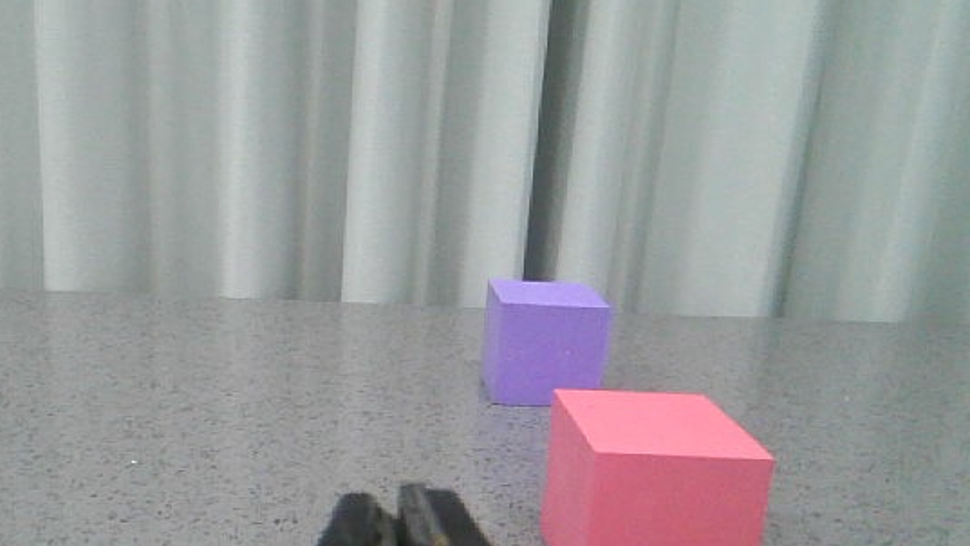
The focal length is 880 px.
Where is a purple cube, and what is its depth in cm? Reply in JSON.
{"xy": [546, 329], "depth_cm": 49.1}
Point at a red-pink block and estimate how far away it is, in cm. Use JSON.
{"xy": [658, 480], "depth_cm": 29.3}
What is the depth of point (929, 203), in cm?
73.5
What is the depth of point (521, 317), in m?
0.489
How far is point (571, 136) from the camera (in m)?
0.708
